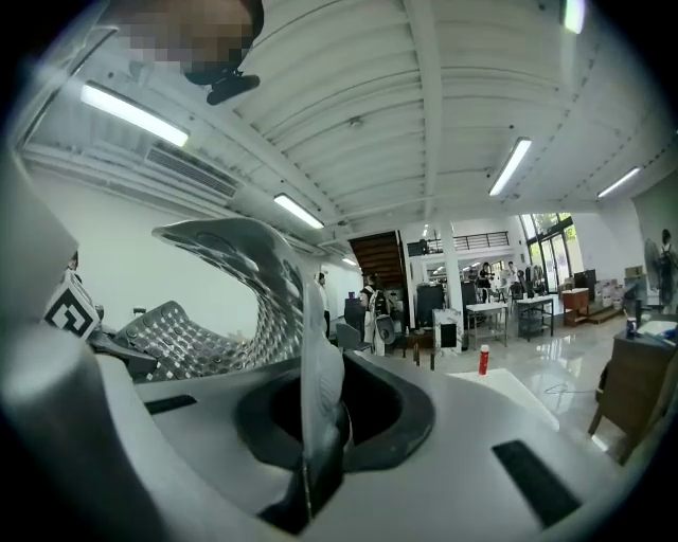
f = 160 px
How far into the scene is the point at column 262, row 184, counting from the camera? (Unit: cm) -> 198.6 cm, roughly.
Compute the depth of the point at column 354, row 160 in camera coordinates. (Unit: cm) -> Estimated at 174.3 cm.
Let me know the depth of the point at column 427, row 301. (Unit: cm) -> 309.8 cm.
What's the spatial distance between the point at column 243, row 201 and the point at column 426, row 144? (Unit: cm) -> It comes to 273.4 cm.
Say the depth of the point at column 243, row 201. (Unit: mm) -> It's roughly 2281 mm from the lens.
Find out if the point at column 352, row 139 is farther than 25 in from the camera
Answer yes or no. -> Yes.
